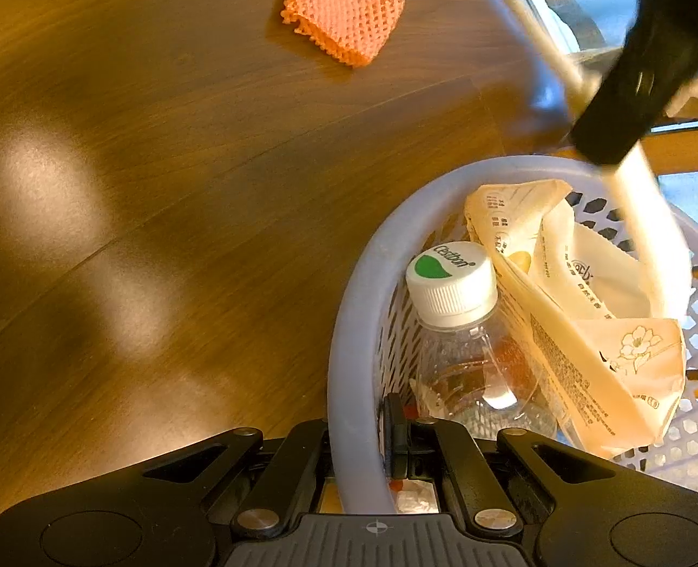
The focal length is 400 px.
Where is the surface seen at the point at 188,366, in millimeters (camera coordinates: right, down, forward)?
(-73, 36, 167)

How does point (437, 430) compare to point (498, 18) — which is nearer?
point (437, 430)

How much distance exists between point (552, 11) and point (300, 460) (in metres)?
0.756

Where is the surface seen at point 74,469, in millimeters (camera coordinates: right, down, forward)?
(-119, 78, 128)

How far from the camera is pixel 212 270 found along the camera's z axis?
0.181 meters

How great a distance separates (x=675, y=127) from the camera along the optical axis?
11.38 inches

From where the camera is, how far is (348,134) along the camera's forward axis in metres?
0.225

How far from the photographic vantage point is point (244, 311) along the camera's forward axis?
187mm

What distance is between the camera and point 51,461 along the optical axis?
0.405 feet

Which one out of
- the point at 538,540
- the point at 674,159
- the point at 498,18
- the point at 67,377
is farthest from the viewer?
the point at 498,18

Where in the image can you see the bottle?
(464, 343)

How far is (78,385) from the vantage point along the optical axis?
139 mm

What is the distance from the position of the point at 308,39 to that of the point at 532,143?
27.3 cm

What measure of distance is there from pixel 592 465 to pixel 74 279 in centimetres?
18.8

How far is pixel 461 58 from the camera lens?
1.037 ft

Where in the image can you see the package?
(583, 321)

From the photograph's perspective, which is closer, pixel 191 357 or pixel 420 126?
pixel 191 357

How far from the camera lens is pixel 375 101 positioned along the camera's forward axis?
242 millimetres

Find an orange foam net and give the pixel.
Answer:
(341, 18)

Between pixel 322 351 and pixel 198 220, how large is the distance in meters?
0.091
